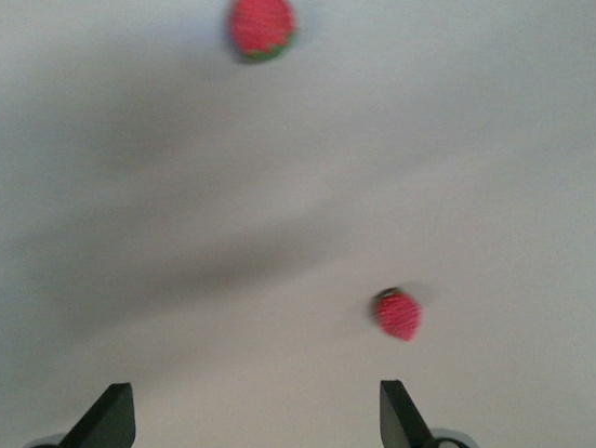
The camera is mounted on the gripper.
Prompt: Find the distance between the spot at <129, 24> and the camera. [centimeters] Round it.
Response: Approx. 20cm

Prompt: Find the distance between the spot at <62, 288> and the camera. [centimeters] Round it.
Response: Approx. 26cm

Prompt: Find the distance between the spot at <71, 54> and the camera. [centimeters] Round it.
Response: Approx. 21cm

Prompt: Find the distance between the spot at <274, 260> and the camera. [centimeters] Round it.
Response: Approx. 28cm

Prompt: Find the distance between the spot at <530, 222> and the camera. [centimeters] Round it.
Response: Approx. 30cm

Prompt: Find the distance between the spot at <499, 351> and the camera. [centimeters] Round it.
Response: Approx. 35cm

